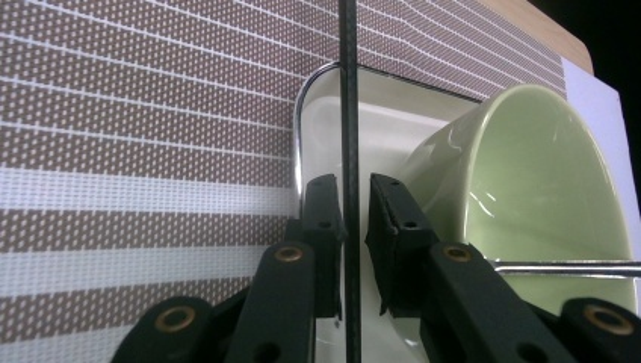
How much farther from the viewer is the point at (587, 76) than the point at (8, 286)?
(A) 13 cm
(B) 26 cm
B
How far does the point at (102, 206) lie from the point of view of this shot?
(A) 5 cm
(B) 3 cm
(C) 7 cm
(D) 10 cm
D
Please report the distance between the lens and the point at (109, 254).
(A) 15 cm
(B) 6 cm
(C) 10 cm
C
